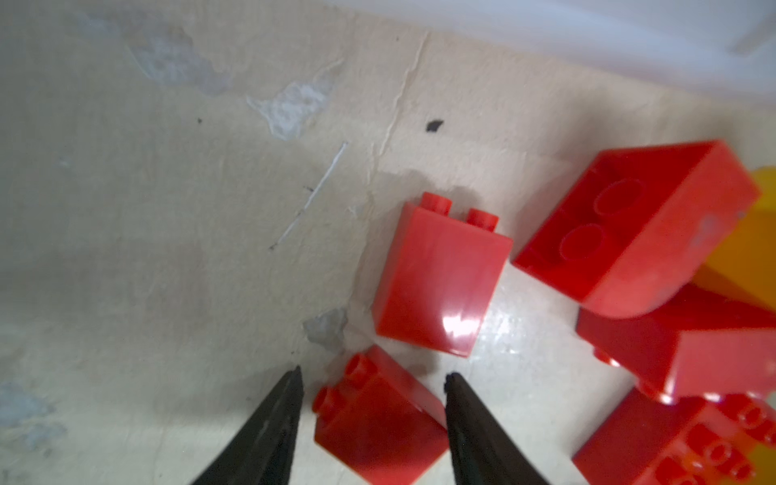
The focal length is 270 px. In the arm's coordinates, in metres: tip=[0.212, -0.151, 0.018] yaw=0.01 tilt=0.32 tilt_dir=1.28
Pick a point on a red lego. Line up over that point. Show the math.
Red lego: at (378, 420)
Going straight down, the gripper lands at: (373, 392)
Error right in the picture ~ 0.002 m
Error up in the picture ~ -0.006 m
Picture right, in the arm's axes = (cos(yaw), sin(yaw)) = (cos(0.01), sin(0.01)) = (1.000, 0.010)
Picture up, in the arm's axes = (-sin(yaw), cos(yaw)) = (-0.010, 1.000)
Move = error right * picture right + error up * picture up = 0.002 * (1.000, 0.010) + (-0.006) * (-0.010, 1.000) = (0.002, -0.006) m
Goal = tip + move = (0.212, -0.151) + (0.002, -0.006) = (0.214, -0.157) m
Distance to move = sqrt(0.002**2 + (-0.006)**2) = 0.006 m
Already lined up (within 0.02 m)? 0.006 < 0.02, so yes
